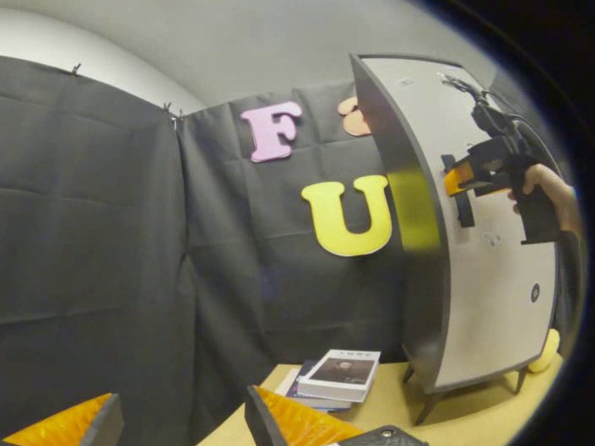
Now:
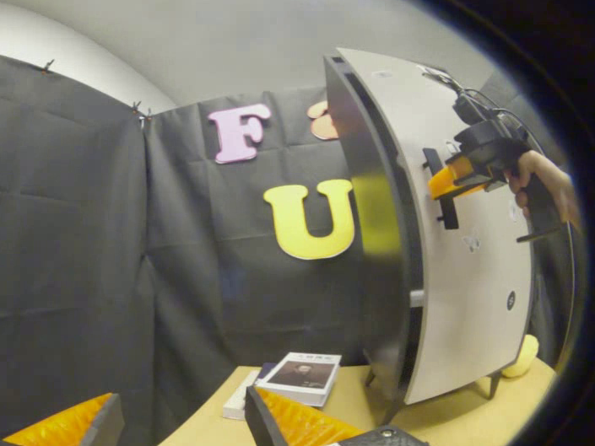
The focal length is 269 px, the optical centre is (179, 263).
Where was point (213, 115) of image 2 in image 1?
[245, 114]
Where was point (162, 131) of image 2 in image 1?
[195, 131]
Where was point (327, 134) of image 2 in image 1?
[360, 130]
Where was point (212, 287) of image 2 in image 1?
[253, 286]
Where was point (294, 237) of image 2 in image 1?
[334, 234]
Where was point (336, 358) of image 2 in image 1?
[375, 355]
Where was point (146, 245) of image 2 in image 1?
[186, 245]
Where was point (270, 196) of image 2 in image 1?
[308, 194]
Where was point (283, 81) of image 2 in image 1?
[311, 78]
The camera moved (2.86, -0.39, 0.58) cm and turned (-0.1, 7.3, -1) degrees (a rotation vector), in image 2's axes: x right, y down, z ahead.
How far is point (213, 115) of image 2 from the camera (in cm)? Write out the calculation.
Same point in image 1: (245, 114)
Lens distortion: too large to triangulate
Depth by eye ≈ 122.5 cm
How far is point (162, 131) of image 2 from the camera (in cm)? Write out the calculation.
Same point in image 1: (195, 131)
Lens distortion: too large to triangulate
Depth by eye ≈ 133.6 cm
